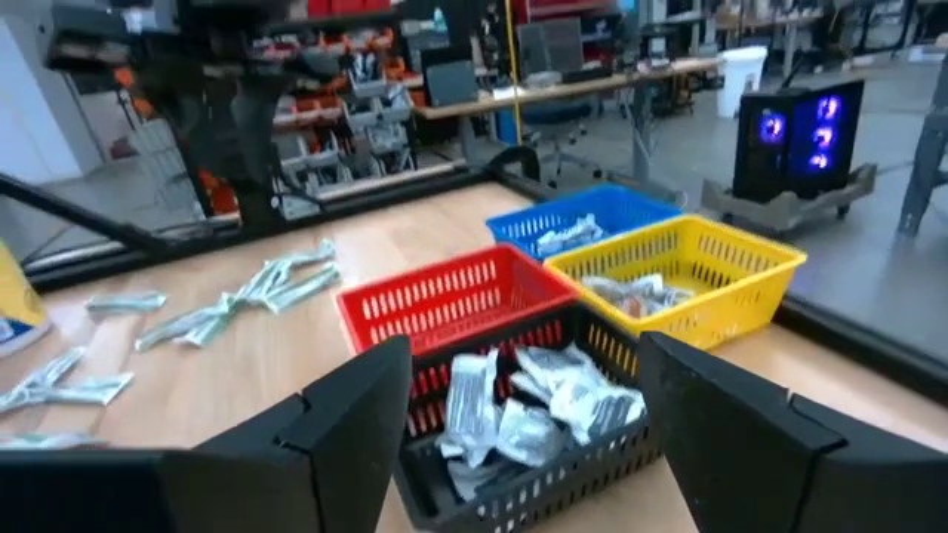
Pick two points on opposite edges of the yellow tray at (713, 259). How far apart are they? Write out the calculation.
True span: about 14.3 cm
Opposite edges: (582, 247), (774, 311)
Span in pixels = sqrt((774 - 582)^2 + (311 - 247)^2) = 202 px
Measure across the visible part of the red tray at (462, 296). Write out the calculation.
True span: about 15.8 cm
Opposite edges: (349, 334), (549, 272)
Span in pixels = sqrt((549 - 349)^2 + (334 - 272)^2) = 209 px
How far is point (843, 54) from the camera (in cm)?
469.7
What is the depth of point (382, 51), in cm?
219.5
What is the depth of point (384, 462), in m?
0.085
